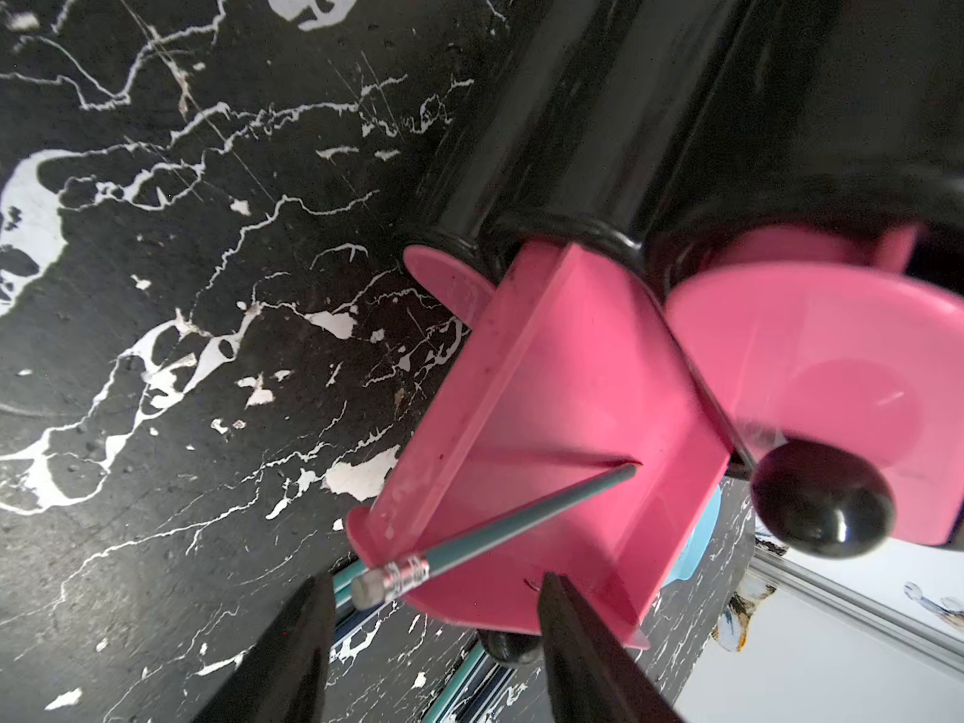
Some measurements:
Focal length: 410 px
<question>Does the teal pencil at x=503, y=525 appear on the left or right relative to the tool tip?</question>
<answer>right</answer>
